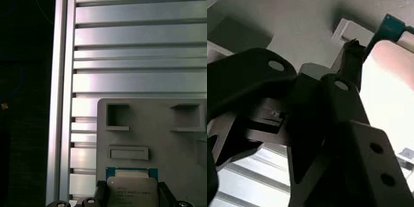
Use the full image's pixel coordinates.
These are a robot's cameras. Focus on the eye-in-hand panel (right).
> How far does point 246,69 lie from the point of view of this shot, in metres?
about 0.107m
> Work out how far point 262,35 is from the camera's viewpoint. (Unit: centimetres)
about 25.1cm
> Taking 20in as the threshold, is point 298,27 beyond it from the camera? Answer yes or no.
no
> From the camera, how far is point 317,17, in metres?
about 0.240m
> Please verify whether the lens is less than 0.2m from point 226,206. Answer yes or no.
no
